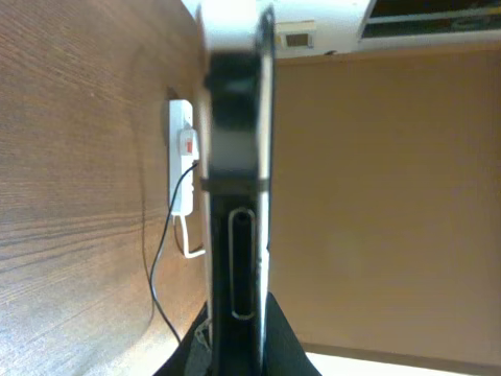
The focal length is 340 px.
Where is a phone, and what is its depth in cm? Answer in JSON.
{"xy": [234, 104], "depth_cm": 5.0}
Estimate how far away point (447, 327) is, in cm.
87.4
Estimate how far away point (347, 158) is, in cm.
91.1
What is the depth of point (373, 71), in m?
0.893
